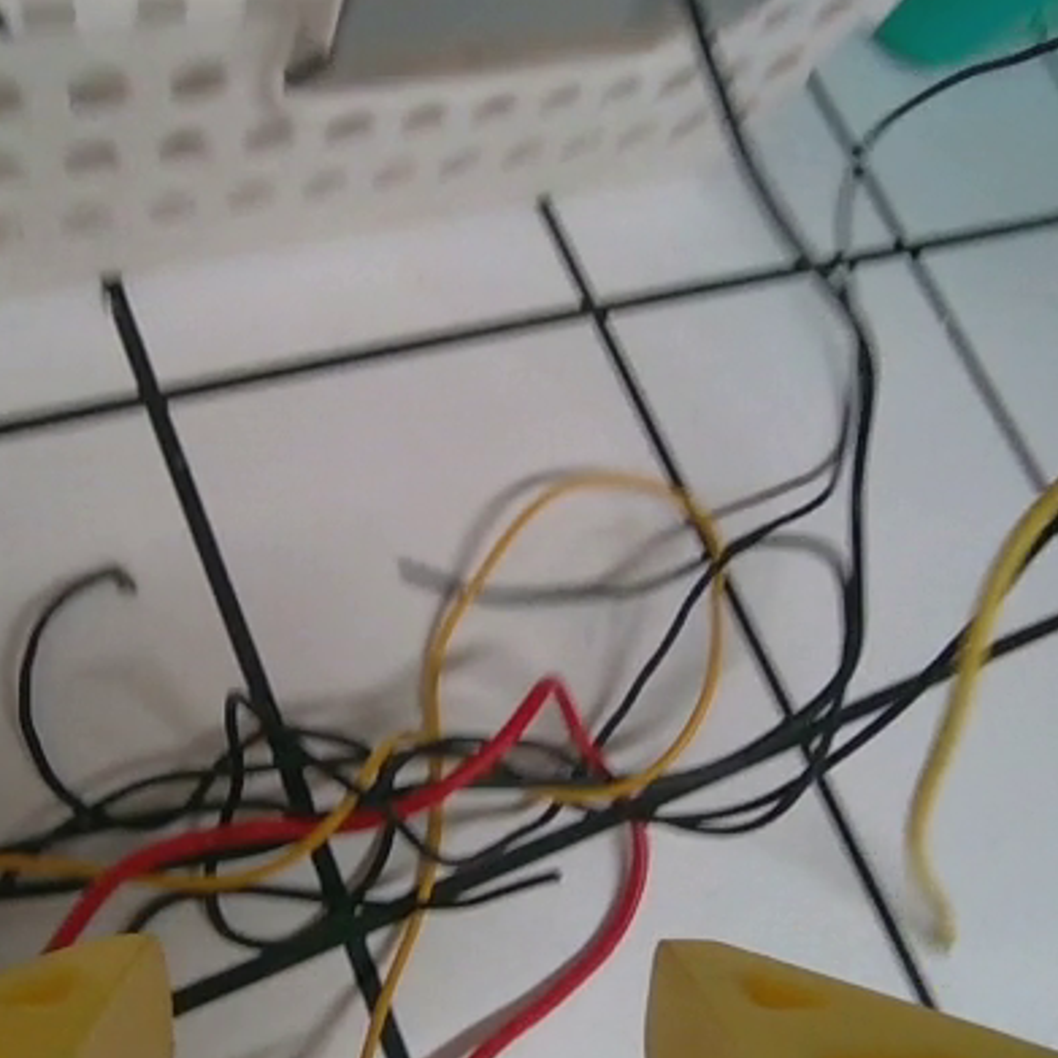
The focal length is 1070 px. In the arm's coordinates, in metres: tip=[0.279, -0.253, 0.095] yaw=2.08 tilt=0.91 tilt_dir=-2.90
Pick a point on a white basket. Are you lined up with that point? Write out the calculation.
White basket: at (69, 109)
Where the gripper would land if lowered straight down: (236, 1020)
Gap right in the image ≈ -0.041 m
Gap up in the image ≈ 0.116 m
Image right, in the arm's axes = (cos(yaw), sin(yaw)) = (cos(2.08), sin(2.08)) = (-0.487, 0.873)
Image up, in the arm's axes = (-sin(yaw), cos(yaw)) = (-0.873, -0.487)
Move = gap right × image right + gap up × image up = -0.041 × (-0.487, 0.873) + 0.116 × (-0.873, -0.487) = (-0.081, -0.092) m
Goal = tip + move = (0.279, -0.253) + (-0.081, -0.092) = (0.198, -0.345) m
Length of the move = √((-0.081)² + (-0.092)²) = 0.123 m
Lined up (within 0.02 m)? 0.123 ≥ 0.02, so no
